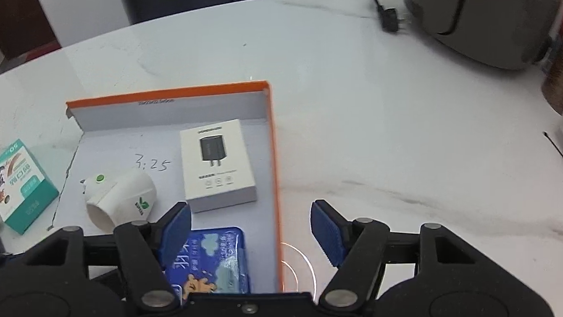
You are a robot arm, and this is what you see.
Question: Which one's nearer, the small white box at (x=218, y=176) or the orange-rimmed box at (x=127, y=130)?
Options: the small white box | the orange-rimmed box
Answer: the small white box

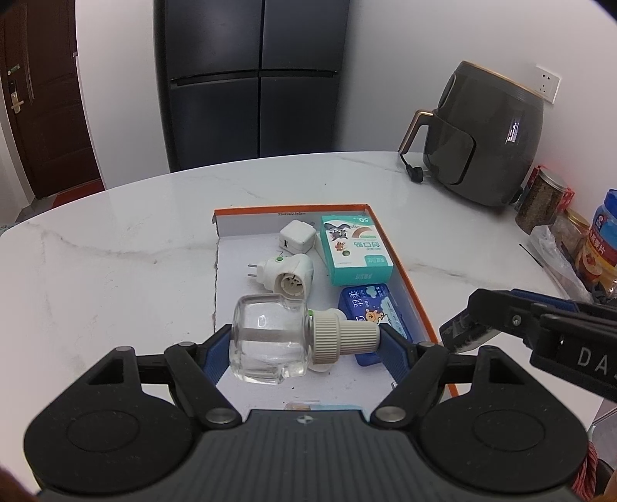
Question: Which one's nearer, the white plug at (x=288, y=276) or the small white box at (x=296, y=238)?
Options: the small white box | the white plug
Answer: the white plug

